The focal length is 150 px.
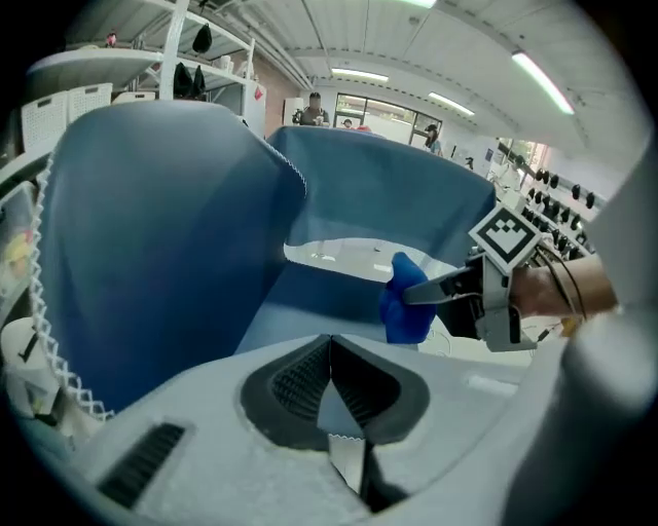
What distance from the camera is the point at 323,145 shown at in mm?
310

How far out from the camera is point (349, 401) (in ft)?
0.27

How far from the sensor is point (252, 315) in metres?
0.29

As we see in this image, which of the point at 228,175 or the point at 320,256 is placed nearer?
the point at 228,175

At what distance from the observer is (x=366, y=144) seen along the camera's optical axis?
0.29 meters

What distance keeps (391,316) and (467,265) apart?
0.12 metres

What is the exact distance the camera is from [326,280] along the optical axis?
1.382 feet

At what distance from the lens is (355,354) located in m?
0.08

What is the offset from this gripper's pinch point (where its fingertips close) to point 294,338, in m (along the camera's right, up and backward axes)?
(-0.078, -0.104, -0.178)

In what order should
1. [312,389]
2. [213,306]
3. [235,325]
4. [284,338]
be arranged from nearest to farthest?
1. [312,389]
2. [213,306]
3. [235,325]
4. [284,338]

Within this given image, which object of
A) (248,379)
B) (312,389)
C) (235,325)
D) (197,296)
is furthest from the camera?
(235,325)

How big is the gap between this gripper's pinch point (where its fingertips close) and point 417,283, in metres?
0.16

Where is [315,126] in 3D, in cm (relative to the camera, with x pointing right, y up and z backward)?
(-3.2, 30.1, -28.3)

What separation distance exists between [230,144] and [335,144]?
22.3 centimetres

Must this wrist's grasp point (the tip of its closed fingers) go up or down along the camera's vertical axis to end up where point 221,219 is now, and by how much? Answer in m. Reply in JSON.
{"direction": "up", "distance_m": 0.114}

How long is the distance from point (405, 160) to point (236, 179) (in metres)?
0.35

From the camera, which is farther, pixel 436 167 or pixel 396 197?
pixel 396 197

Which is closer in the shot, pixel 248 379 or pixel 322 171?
pixel 248 379

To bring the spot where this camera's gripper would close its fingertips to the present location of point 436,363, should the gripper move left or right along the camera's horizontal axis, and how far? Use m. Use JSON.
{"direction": "right", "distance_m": 0.046}

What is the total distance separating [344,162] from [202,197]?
0.31 metres

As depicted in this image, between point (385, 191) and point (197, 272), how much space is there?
1.425ft

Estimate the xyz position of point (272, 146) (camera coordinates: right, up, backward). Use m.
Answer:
(-0.135, 0.276, -0.311)

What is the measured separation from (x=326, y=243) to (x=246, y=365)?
1.26 metres

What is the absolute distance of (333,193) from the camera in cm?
40.9

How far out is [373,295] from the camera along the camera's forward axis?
40.8cm

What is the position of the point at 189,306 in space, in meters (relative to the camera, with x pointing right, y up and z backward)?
(-0.175, -0.058, -0.151)

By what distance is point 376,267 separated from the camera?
3.873 feet
